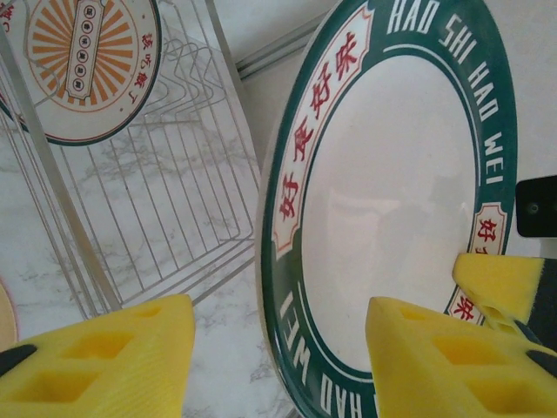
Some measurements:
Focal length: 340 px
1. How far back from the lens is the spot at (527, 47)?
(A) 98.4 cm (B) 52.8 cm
(B) 52.8 cm
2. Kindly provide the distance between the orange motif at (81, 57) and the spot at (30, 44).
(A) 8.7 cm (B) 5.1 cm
(B) 5.1 cm
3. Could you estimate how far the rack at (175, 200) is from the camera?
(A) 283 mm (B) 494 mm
(B) 494 mm
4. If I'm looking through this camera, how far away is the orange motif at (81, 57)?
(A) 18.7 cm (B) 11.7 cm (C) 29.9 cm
(C) 29.9 cm
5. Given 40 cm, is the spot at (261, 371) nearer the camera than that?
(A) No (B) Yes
(A) No
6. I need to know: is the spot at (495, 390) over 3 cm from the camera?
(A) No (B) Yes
(B) Yes
